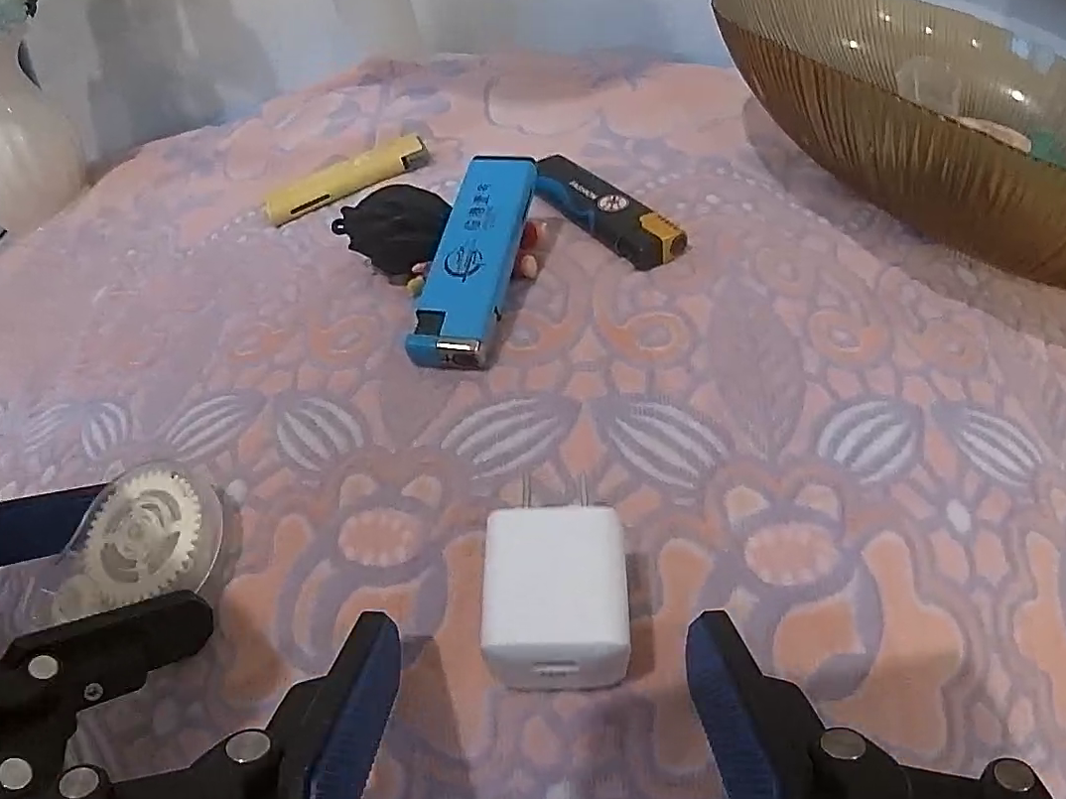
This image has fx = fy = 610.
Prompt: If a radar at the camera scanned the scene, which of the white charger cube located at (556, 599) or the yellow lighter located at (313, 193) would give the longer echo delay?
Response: the yellow lighter

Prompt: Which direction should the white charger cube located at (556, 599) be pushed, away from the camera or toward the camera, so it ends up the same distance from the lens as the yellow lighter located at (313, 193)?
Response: away from the camera

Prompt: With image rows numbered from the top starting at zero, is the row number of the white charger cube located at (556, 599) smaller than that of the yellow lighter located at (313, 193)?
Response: no

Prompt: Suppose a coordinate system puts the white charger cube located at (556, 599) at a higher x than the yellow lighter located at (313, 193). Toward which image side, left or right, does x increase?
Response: right

